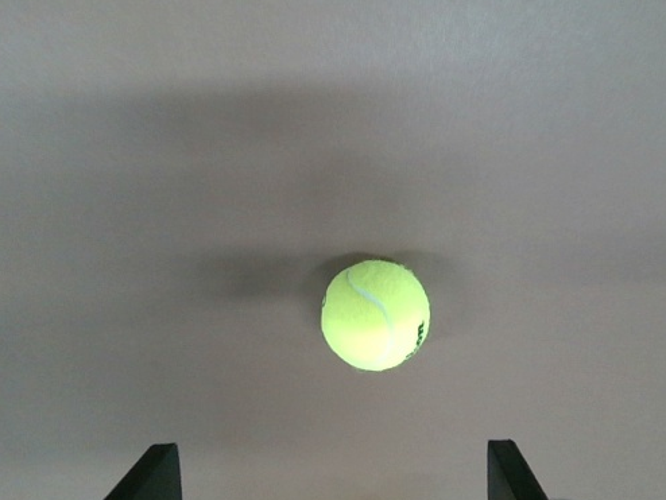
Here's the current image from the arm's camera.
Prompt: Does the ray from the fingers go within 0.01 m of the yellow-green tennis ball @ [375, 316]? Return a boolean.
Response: False

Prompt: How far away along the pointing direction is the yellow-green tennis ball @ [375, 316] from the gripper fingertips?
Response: Approx. 137 mm

